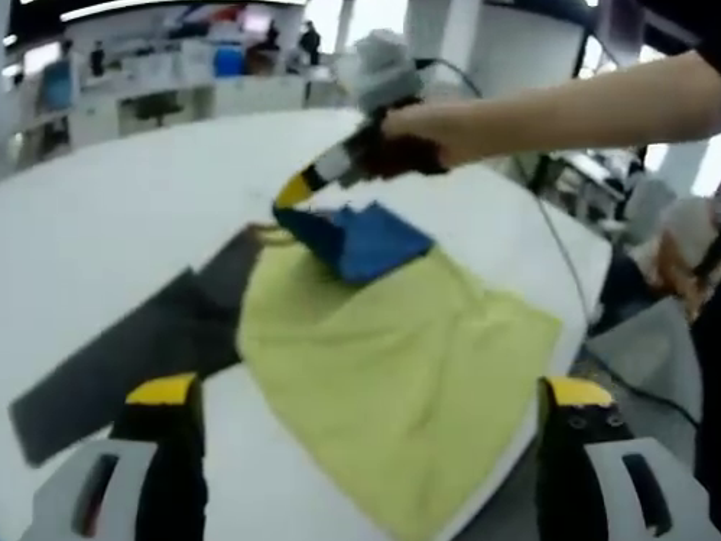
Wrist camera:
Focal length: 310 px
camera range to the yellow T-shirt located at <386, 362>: 31 cm
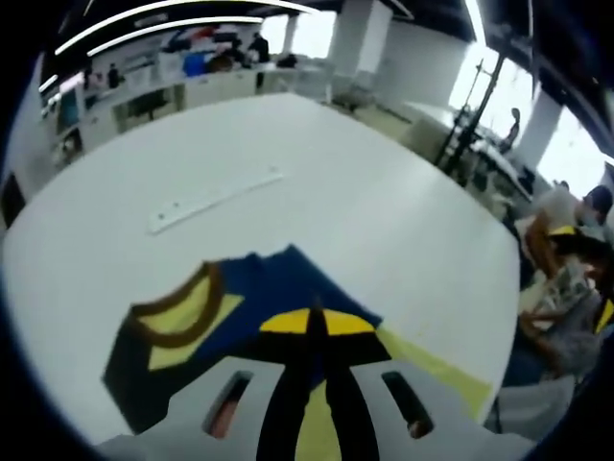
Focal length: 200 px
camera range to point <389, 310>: 23 cm
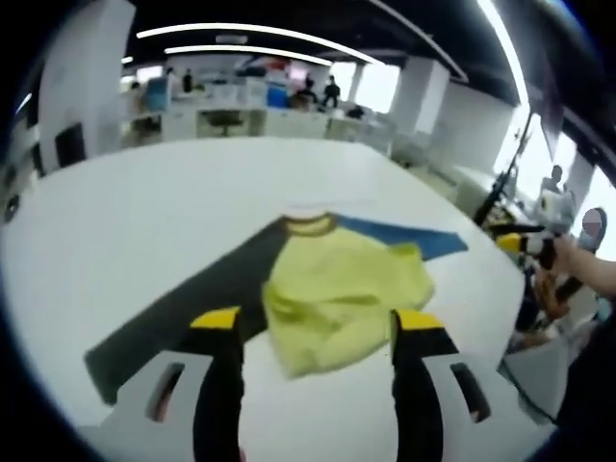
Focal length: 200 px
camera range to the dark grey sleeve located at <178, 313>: 22 cm
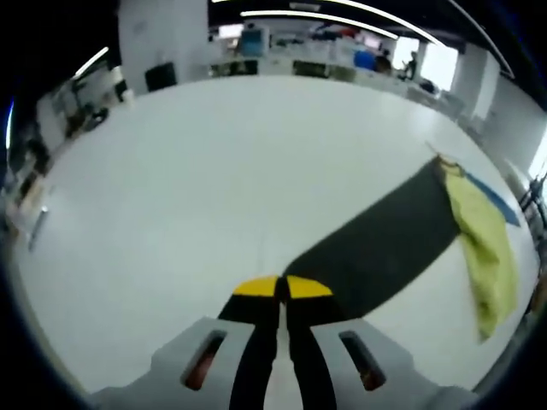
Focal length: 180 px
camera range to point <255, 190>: 24 cm
